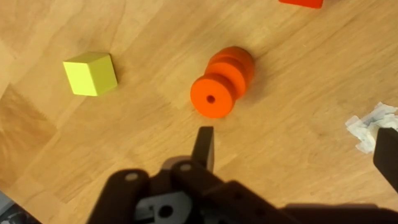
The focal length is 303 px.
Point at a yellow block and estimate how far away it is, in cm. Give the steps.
Location: (90, 75)
Opposite edges: (84, 53), (98, 95)
Span in pixels = sqrt((98 - 84)**2 + (95 - 53)**2) = 44 px
True span ~ 4.3 cm
Distance = focal length * true span / span in pixels = 303 * 4.3 / 44 = 29.6 cm
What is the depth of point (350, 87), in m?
0.25
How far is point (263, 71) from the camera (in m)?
0.26
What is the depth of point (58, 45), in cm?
31.1
